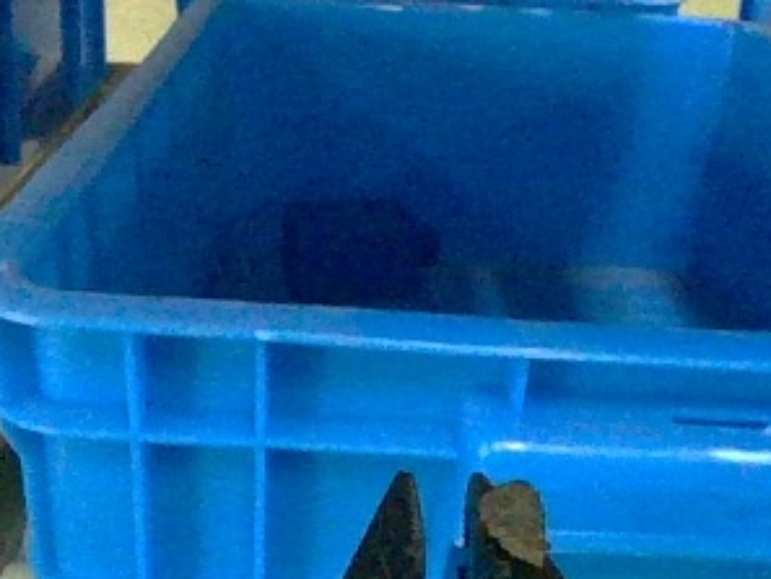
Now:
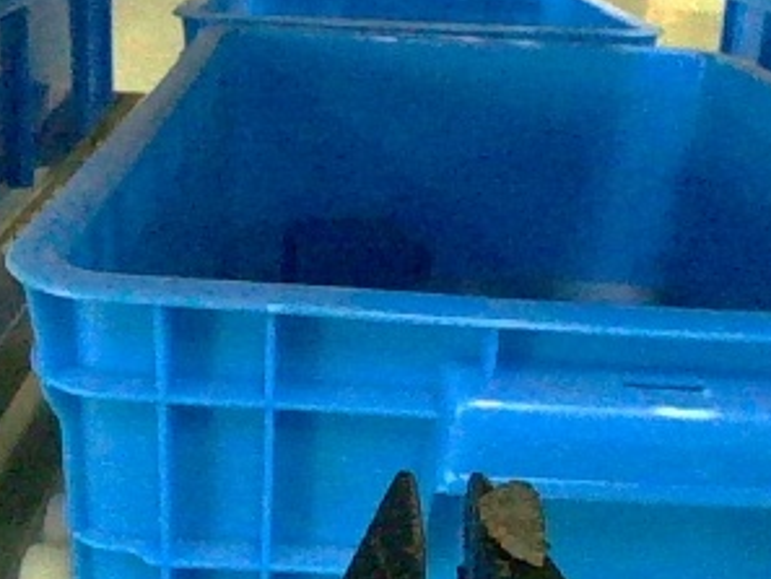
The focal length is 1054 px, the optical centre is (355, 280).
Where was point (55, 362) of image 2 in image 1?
[12, 394]
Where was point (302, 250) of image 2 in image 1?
[302, 233]
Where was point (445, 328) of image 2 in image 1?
[465, 356]
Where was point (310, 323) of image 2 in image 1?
[307, 352]
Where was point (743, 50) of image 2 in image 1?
[765, 18]
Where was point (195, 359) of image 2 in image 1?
[174, 392]
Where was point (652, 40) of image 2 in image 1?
[675, 8]
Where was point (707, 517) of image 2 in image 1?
[763, 565]
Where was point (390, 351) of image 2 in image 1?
[401, 382]
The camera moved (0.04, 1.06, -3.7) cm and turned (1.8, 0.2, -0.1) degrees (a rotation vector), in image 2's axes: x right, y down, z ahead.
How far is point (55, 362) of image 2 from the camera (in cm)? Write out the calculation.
In image 1: (12, 394)
Lens distortion: small
Without the rotation = (12, 394) rotated by (-1.8, -0.2, 0.1) degrees = (6, 427)
Shift in y = 427 − 362 = 65 px
Pixels from centre = 427 − 280 = 147 px
Depth = (focal length × move down − pixels from centre × move ahead) / shift = (1054 × 1.06 − 147 × (-3.7)) / 65 = (1117.24 − (-543.9)) / 65 = 1661.14 / 65 = 25.6 cm
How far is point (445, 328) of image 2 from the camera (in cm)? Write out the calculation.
In image 1: (465, 356)
Lens distortion: small
Without the rotation = (465, 356) rotated by (-1.8, -0.2, 0.1) degrees = (461, 390)
Shift in y = 390 − 328 = 62 px
Pixels from centre = 390 − 280 = 110 px
Depth = (focal length × move down − pixels from centre × move ahead) / shift = (1054 × 1.06 − 110 × (-3.7)) / 62 = (1117.24 − (-407)) / 62 = 1524.24 / 62 = 24.6 cm
